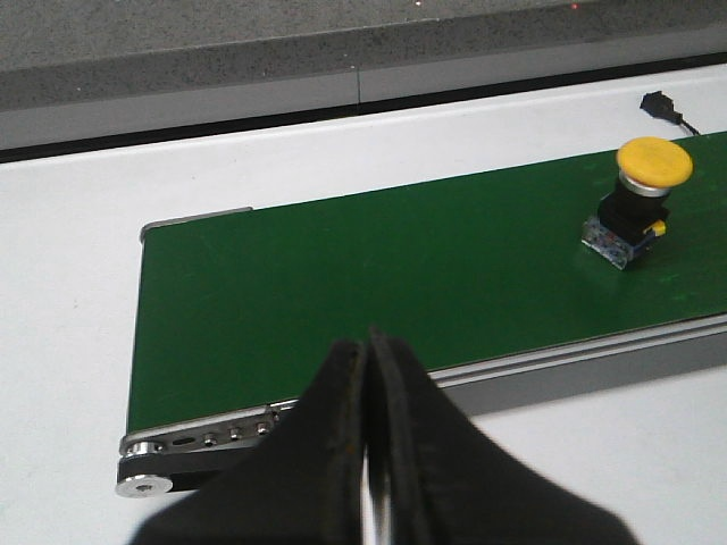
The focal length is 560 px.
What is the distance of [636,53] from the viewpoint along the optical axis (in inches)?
22.83

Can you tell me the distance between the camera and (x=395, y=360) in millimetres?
100

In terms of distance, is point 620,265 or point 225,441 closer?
point 225,441

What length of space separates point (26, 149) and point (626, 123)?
0.59 metres

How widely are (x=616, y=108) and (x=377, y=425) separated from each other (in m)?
0.55

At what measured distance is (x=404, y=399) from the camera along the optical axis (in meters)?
0.09

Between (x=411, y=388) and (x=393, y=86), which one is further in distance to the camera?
(x=393, y=86)

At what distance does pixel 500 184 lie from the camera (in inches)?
15.85

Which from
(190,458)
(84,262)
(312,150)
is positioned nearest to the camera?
(190,458)

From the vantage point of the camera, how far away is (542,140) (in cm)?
53.6

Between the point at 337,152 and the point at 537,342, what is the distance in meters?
0.29

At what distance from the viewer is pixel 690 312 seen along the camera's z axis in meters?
0.33

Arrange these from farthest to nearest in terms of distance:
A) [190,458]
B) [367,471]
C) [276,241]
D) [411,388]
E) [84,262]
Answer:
[84,262] > [276,241] > [190,458] > [367,471] > [411,388]

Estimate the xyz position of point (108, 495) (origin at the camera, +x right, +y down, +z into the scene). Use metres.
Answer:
(-0.156, 0.151, 0.342)

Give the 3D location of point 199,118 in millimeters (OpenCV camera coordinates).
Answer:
(-165, -128, 558)

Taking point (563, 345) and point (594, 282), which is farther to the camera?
point (594, 282)

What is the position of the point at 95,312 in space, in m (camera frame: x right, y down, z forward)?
(-0.206, 0.050, 0.430)

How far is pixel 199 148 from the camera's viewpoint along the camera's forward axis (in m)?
0.55

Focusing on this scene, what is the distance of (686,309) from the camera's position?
328 millimetres

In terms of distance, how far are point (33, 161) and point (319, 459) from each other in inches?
23.13

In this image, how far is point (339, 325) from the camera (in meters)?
0.33

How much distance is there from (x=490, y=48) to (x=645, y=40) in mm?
164

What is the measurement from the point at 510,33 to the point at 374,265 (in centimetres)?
30.4
